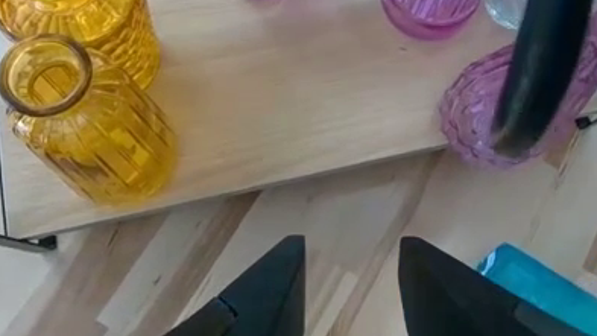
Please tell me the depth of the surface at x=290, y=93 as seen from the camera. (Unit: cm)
~31.7 centimetres.
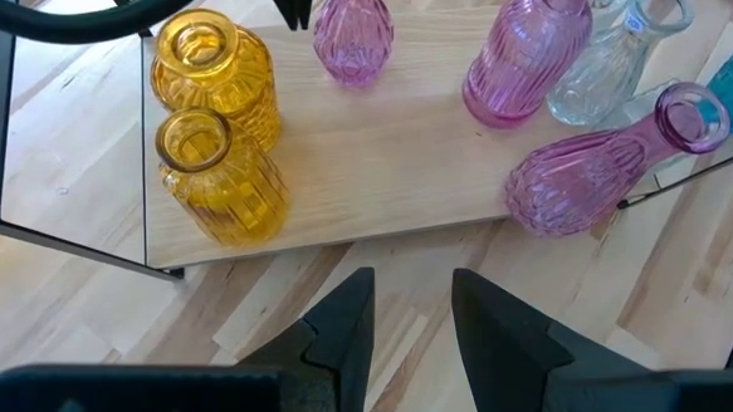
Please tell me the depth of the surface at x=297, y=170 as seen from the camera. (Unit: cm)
~31.6 centimetres.
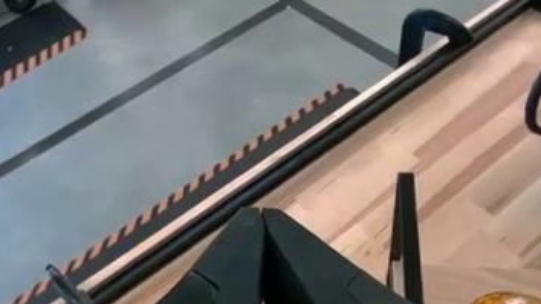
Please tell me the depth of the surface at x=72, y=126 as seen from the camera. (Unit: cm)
~198.2 centimetres.
